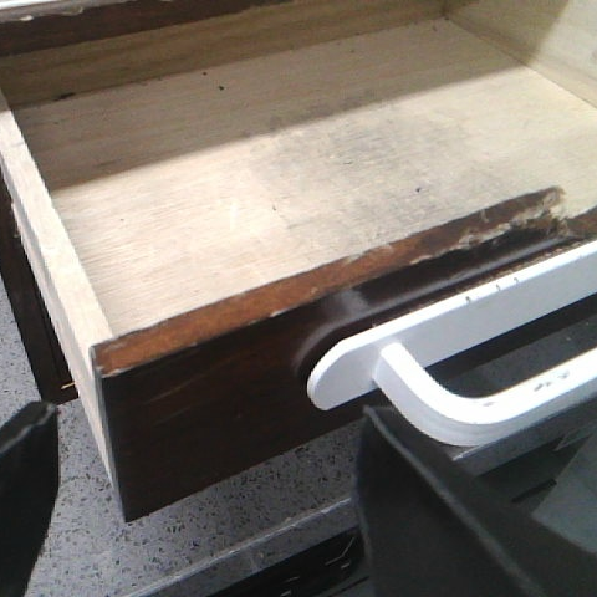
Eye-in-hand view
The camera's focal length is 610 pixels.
**Question:** Forward distance along the gripper's axis, fingertips to the drawer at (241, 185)? Give it in cm.
**Answer:** Approx. 19.1 centimeters

**Question:** State the lateral offset of the drawer with respect to the gripper tips. Give it in cm.
**Answer:** Right: 1.8 centimeters

**Question:** Vertically, in the gripper's view, how far is the drawer from the jaws' center line? Give it in cm.
**Answer:** Up: 0.9 centimeters

